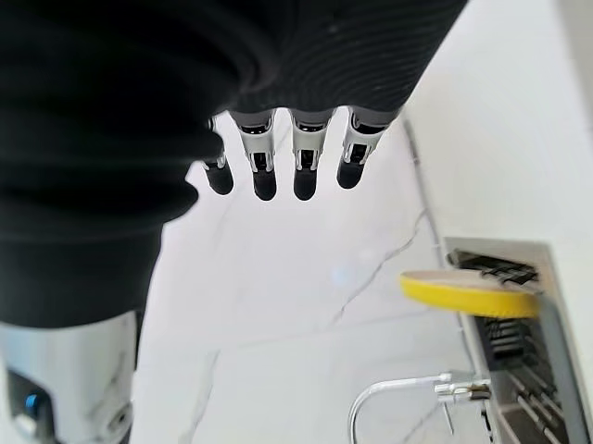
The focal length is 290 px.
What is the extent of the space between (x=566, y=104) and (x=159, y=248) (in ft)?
0.762

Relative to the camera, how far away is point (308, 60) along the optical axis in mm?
71

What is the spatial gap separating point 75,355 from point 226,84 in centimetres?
6.8

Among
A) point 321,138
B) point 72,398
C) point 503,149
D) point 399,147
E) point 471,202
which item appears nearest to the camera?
point 72,398

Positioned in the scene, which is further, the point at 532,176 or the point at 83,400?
the point at 532,176

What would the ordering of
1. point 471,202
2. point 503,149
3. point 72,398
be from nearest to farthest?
point 72,398 < point 503,149 < point 471,202

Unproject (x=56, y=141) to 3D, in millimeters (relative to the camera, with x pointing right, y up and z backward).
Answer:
(-37, 15, -48)

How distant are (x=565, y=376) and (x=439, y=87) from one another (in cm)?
34.5

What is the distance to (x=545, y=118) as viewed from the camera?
7.35 inches

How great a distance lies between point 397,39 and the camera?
2.57 inches

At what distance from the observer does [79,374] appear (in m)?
0.066

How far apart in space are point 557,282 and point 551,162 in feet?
0.326

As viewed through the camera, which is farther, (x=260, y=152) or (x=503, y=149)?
(x=503, y=149)

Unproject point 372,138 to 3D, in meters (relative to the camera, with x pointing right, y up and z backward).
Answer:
(0.042, 0.046, -0.137)

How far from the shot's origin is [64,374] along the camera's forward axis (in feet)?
0.214

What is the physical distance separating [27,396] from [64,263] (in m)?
0.037

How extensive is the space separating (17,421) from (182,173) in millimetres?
71

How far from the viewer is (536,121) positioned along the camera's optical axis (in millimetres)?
197

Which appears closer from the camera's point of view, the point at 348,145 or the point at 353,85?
the point at 353,85

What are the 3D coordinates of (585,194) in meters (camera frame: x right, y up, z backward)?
(0.181, 0.025, -0.172)

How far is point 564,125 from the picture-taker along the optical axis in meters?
0.173

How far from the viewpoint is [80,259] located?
0.185 ft

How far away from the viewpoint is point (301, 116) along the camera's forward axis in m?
0.110
